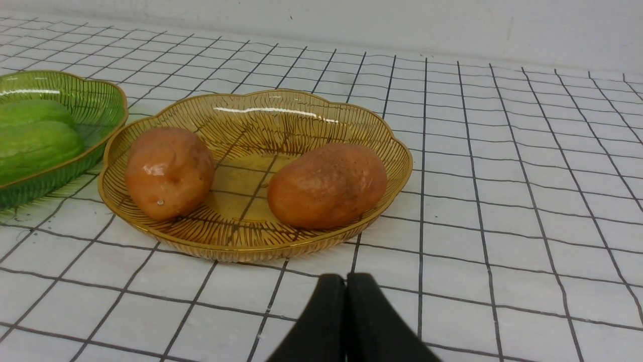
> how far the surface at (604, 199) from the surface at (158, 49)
63.3 centimeters.
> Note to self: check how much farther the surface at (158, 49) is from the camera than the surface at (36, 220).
34.7 centimeters.
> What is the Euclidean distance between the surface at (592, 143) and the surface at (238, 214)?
40.0 centimeters.
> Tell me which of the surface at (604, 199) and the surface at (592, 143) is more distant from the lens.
The surface at (592, 143).
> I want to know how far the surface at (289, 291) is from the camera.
31.2 centimeters.
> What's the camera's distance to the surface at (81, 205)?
37.7 centimeters.
